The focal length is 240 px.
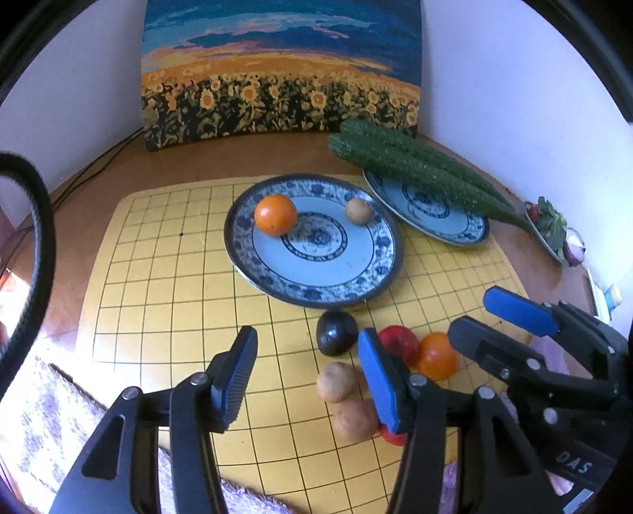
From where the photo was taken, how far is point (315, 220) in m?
0.213

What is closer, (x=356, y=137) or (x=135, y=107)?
(x=356, y=137)

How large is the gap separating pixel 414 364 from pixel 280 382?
8.6 cm

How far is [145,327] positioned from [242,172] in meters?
0.200

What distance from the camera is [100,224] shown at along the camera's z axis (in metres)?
0.192

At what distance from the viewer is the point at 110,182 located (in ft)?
0.773

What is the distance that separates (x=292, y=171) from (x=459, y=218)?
0.702ft

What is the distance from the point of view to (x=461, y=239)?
0.220 metres

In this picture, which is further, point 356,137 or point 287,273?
point 356,137

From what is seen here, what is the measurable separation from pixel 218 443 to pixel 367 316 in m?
0.132

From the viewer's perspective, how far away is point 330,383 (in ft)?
0.396

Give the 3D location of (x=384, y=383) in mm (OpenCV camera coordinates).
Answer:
(29, 41, 78)

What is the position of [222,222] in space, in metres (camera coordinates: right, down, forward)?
(-0.074, -0.042, 0.205)

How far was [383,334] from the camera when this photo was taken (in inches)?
5.41

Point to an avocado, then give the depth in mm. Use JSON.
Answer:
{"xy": [336, 332], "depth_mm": 135}

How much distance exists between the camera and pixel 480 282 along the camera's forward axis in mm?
205

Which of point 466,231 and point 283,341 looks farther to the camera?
point 466,231

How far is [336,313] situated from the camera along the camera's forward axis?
14.2cm
